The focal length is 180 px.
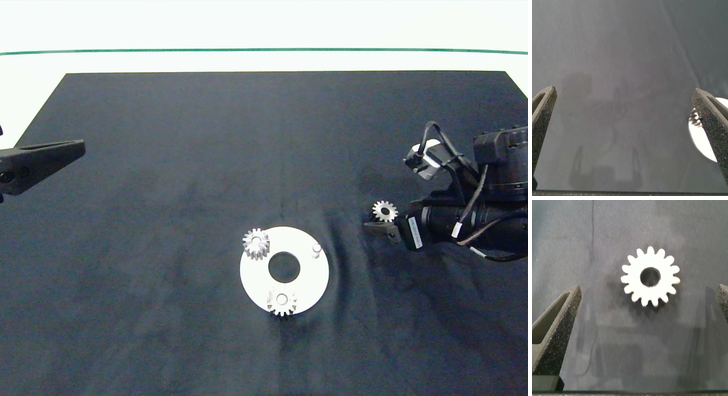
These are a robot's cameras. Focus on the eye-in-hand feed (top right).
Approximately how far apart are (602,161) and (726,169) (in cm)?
27.7

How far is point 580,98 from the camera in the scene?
0.37 metres

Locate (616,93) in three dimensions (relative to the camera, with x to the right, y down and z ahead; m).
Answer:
(-0.030, -0.010, 0.388)

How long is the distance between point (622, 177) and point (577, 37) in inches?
12.98

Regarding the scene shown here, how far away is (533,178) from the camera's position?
0.06 metres

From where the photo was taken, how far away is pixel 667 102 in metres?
0.40

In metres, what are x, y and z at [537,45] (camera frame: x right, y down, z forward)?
(-0.218, -0.125, 0.394)

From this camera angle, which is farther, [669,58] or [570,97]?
[669,58]

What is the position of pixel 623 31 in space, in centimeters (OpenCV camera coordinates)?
(-1.7, -16.7, 44.7)

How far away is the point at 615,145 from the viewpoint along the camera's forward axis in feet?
1.15

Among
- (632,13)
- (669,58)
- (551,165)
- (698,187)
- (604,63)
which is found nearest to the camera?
(551,165)

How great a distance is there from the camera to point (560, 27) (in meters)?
0.42

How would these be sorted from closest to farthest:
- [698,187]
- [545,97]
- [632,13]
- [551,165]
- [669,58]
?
[545,97] → [551,165] → [698,187] → [669,58] → [632,13]

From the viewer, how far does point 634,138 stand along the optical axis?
36.2 cm

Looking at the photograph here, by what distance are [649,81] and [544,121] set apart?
33.2cm

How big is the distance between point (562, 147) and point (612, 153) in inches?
3.89

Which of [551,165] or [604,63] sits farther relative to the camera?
[604,63]

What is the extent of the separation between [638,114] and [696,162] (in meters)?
0.15

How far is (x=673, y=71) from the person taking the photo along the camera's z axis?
16.96 inches

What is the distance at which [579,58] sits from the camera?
40.1cm

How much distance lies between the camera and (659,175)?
1.138ft

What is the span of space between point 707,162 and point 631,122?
0.560 ft

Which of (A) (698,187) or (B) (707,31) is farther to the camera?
(B) (707,31)
